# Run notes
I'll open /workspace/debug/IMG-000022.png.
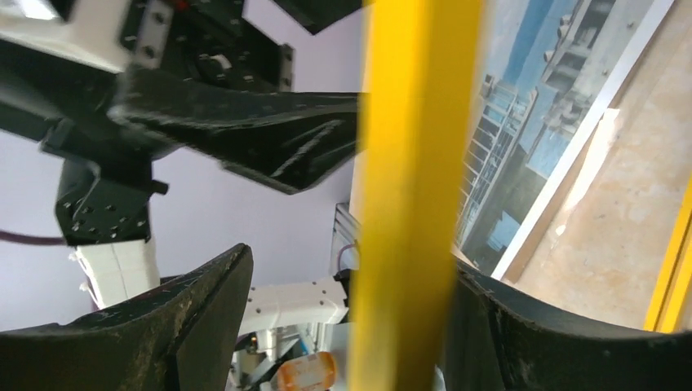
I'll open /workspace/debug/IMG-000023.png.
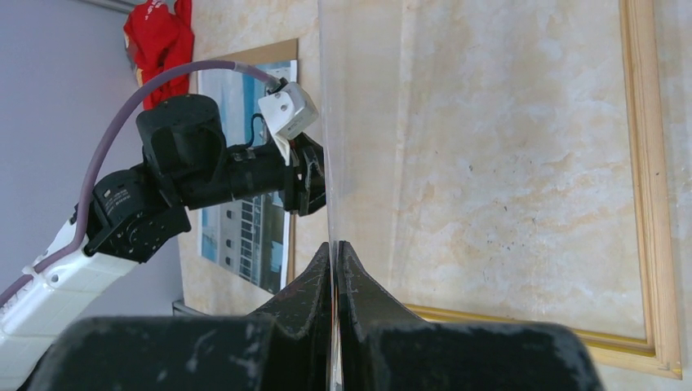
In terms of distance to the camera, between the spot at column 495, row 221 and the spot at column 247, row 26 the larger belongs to the spot at column 247, row 26.
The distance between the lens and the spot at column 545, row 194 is 13.5 in.
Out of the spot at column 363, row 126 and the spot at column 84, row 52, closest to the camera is the spot at column 363, row 126.
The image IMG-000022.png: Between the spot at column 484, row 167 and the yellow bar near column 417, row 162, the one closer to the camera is the yellow bar near column 417, row 162.
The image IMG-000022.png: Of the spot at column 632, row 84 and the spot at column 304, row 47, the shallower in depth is the spot at column 632, row 84.
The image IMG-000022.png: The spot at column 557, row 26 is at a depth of 14.5 in.
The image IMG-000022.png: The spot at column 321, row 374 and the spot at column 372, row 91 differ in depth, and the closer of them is the spot at column 372, row 91.
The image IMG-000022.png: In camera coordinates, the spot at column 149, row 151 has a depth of 9.5 in.
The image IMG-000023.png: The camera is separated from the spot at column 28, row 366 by 13.4 in.
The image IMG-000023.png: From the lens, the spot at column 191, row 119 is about 12.0 in away.
